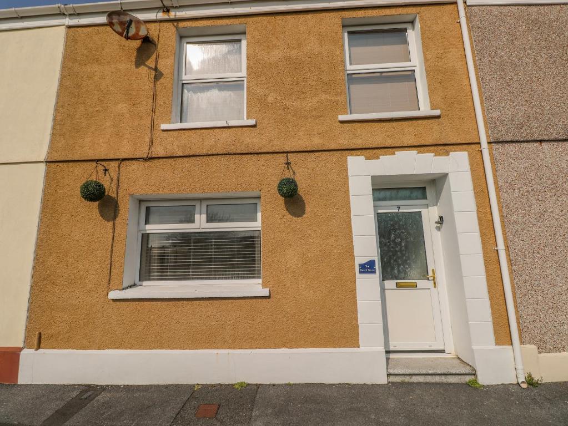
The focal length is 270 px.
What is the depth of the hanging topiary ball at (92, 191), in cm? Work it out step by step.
Edge pixels: (79, 191), (105, 191)
Actual size ≈ 34.9 cm
Size in the image = 105 − 79 = 26 px
Depth = focal length × actual size ÷ size in the image = 270 × 34.9 ÷ 26 = 362.4 cm
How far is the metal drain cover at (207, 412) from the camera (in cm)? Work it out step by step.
Edge pixels: (196, 411), (218, 411)
Actual size ≈ 22.7 cm
Size in the image = 218 − 196 = 22 px
Depth = focal length × actual size ÷ size in the image = 270 × 22.7 ÷ 22 = 278.6 cm
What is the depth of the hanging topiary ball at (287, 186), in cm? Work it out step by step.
Edge pixels: (287, 177), (287, 198)
Actual size ≈ 27.5 cm
Size in the image = 198 − 177 = 21 px
Depth = focal length × actual size ÷ size in the image = 270 × 27.5 ÷ 21 = 353.6 cm
